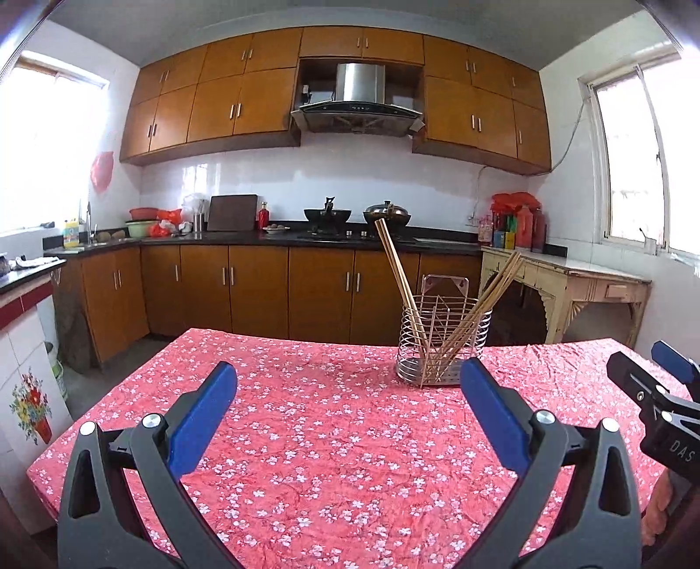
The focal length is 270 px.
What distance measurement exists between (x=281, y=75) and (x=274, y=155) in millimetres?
654

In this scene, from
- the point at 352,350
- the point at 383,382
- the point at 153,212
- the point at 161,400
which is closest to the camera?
the point at 161,400

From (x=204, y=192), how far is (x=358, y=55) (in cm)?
161.6

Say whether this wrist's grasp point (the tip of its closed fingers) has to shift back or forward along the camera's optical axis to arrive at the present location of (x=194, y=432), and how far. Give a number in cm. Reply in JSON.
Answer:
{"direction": "back", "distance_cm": 6.0}

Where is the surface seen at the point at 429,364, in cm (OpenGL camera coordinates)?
(12.7, -12.6, -40.2)

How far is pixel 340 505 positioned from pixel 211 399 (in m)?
0.194

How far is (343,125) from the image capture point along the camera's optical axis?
1687 mm

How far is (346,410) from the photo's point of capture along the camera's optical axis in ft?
1.111

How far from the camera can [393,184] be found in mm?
1947

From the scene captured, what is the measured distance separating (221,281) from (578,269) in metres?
1.801

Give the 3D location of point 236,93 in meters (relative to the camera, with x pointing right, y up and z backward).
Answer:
(-0.791, 1.342, -1.430)

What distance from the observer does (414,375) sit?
40.7 cm

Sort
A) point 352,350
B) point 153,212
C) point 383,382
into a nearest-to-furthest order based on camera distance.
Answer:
point 383,382 → point 352,350 → point 153,212

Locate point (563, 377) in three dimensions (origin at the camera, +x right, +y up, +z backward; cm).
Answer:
(42.5, -18.5, -38.7)

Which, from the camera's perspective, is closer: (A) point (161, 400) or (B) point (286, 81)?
(A) point (161, 400)

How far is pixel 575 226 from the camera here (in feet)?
4.509

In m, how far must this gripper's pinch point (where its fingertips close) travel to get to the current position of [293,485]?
0.186

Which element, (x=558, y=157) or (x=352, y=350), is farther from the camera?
(x=558, y=157)

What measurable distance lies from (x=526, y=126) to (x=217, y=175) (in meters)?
2.514

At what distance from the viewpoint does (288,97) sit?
1.455 m

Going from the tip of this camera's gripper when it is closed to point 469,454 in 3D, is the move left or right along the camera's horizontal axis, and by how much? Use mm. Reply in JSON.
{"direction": "right", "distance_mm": 141}

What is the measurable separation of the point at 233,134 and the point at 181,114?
22.13 inches

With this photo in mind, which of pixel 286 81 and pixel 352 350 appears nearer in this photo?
pixel 352 350

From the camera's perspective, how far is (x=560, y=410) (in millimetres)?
295

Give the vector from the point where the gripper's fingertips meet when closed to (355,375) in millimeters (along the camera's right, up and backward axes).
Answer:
(10, -114, -295)

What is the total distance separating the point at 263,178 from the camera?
6.318 ft

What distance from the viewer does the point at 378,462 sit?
0.809 ft
